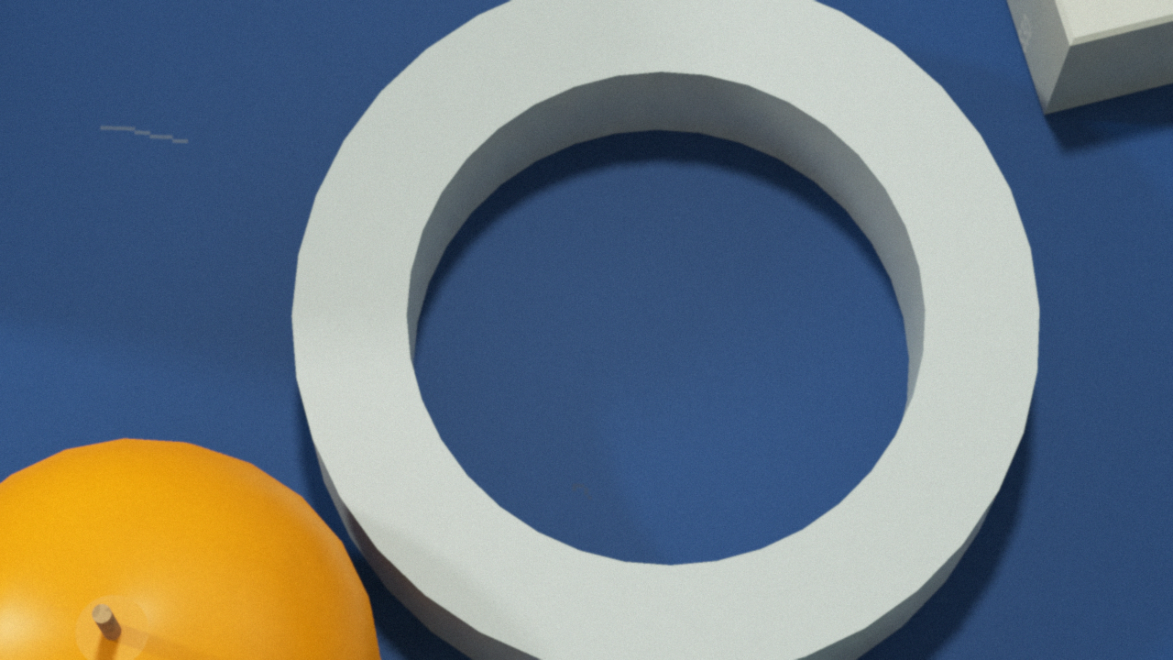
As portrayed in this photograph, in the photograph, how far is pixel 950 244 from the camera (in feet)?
1.598

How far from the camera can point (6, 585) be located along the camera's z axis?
435mm

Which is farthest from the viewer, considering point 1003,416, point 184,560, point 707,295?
point 707,295

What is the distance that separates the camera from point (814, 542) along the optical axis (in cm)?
47.3

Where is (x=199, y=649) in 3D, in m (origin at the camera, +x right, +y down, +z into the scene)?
(-0.051, 0.042, 0.431)

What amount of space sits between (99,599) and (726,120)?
0.134 metres

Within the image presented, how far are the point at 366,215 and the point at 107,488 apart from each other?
0.068 meters

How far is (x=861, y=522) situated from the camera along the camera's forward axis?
47.4cm

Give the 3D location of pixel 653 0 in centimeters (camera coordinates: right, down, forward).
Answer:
(1.0, -5.0, 49.9)

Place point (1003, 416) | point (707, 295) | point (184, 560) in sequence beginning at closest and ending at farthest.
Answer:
point (184, 560) < point (1003, 416) < point (707, 295)

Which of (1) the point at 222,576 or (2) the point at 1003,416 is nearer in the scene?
(1) the point at 222,576

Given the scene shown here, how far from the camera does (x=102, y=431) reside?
502mm

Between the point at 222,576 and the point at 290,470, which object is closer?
the point at 222,576

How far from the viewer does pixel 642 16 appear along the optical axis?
498 millimetres

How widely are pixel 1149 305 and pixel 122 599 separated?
0.171 meters

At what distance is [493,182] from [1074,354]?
3.67 inches

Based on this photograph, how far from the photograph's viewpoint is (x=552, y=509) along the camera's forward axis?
0.499m

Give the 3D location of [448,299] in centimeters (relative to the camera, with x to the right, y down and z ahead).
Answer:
(-2.1, -0.5, 50.9)

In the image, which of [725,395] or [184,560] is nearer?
[184,560]

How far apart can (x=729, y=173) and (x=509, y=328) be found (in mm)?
43

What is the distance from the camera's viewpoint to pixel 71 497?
0.441 metres

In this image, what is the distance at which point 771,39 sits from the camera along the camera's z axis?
1.630 ft
